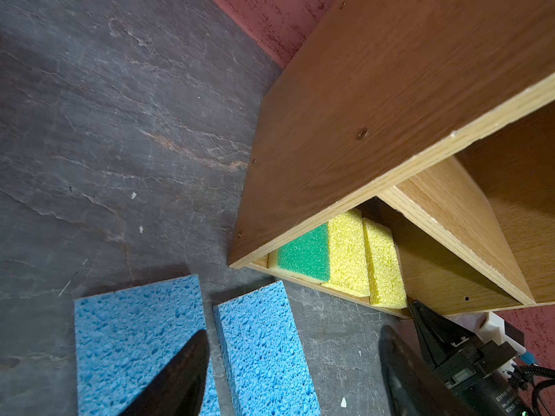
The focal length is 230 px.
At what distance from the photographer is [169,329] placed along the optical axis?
0.17m

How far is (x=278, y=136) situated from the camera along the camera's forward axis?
0.834 ft

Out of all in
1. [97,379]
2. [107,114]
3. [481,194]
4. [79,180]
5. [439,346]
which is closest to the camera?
[97,379]

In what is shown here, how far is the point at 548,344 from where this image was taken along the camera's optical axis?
549mm

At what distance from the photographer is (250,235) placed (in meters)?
0.21

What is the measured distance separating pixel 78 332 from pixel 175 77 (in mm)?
258

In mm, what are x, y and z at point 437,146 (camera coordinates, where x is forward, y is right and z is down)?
(97, 70, -25)

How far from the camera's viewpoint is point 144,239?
20.3 centimetres

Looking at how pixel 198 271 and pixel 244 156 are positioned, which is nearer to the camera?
pixel 198 271

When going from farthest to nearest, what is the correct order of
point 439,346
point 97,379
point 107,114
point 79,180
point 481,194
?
point 481,194 → point 439,346 → point 107,114 → point 79,180 → point 97,379

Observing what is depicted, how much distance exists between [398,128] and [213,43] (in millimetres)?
348

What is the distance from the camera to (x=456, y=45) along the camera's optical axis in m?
0.11

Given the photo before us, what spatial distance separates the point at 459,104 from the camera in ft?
0.31

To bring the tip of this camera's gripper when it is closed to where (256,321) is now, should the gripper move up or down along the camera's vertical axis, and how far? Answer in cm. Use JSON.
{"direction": "down", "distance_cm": 4.7}

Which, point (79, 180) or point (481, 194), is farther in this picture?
point (481, 194)

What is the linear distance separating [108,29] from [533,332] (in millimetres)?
1038

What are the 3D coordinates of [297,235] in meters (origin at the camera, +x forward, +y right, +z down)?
(0.171, 0.015, 0.019)

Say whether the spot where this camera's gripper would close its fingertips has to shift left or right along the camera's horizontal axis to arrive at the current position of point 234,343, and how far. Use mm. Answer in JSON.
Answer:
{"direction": "left", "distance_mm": 41}

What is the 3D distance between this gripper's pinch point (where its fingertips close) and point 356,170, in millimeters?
88

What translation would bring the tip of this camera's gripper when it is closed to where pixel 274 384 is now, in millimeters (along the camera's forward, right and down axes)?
(110, -8, 92)

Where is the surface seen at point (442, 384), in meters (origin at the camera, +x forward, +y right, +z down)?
(0.063, 0.047, 0.047)

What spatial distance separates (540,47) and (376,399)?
1.134 feet

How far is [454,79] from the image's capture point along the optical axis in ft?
0.33

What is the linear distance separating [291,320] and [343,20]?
0.946 ft

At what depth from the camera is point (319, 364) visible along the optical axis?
254 millimetres

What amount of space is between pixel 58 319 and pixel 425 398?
0.662 feet

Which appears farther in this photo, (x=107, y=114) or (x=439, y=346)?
(x=439, y=346)
